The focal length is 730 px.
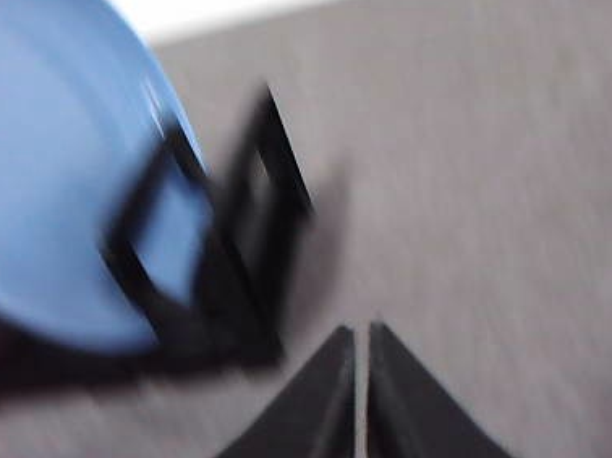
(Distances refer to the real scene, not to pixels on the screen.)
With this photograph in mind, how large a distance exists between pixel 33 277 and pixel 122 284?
0.035 meters

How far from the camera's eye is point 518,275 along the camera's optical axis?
0.325 meters

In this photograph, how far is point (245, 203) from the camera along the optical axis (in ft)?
1.062

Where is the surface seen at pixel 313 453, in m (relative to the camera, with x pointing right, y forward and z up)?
(0.001, 0.084, -0.025)

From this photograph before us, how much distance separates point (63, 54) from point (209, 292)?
0.149 metres

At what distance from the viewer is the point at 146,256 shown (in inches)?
13.29

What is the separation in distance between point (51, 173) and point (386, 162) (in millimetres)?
186

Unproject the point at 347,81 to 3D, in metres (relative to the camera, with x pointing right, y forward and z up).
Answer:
(0.031, 0.540, 0.111)

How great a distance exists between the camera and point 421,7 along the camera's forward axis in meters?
0.612

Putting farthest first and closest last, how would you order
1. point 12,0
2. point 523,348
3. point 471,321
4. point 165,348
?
point 12,0 → point 165,348 → point 471,321 → point 523,348

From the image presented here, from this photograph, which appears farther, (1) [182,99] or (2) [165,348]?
(1) [182,99]

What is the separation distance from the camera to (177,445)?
1.029 ft

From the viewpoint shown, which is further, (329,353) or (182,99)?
(182,99)

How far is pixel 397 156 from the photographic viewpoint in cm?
43.4

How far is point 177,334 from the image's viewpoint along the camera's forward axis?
0.333 metres

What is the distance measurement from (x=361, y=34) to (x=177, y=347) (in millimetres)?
361

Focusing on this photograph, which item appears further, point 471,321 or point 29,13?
point 29,13

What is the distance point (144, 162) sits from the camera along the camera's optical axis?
0.357 metres

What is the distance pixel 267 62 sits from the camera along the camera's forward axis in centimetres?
61.4

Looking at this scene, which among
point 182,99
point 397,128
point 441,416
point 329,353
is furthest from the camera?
point 182,99

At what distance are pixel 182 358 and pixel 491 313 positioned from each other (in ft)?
0.452

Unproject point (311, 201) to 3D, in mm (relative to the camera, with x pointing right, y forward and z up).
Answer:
(3, 424, 16)

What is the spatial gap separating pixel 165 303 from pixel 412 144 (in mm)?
185
